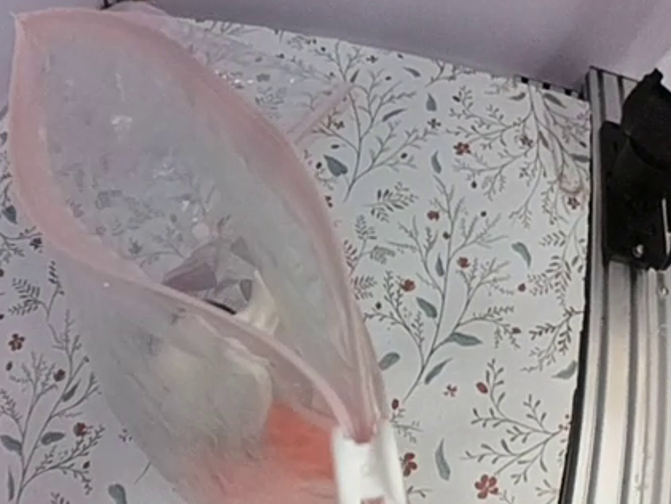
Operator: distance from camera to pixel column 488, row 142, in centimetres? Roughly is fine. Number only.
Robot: 56
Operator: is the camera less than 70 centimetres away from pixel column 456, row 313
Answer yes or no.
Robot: yes
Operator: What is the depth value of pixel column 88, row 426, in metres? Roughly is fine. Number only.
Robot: 0.39
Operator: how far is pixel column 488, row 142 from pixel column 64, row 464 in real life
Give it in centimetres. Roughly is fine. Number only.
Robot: 51
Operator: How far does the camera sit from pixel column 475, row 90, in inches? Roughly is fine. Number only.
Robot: 24
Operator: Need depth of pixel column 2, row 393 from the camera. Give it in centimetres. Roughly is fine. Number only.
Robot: 40
